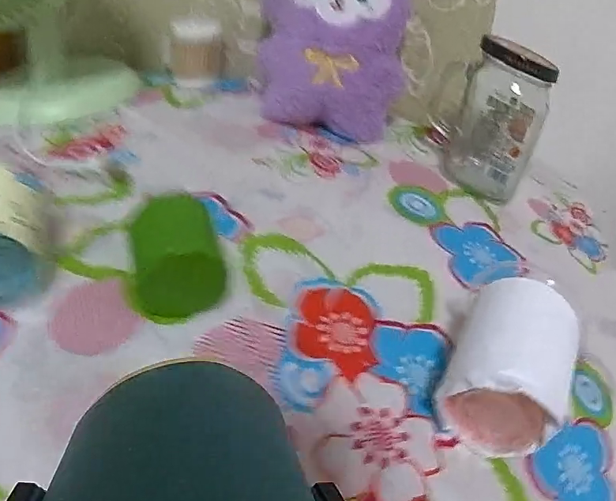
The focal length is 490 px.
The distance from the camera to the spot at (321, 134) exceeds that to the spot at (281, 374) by 22.4cm.
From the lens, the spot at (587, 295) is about 36.6cm away.
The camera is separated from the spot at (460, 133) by 42.3cm.
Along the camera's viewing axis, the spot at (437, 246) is 35.6cm out.
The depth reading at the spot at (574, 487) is 22.3cm.
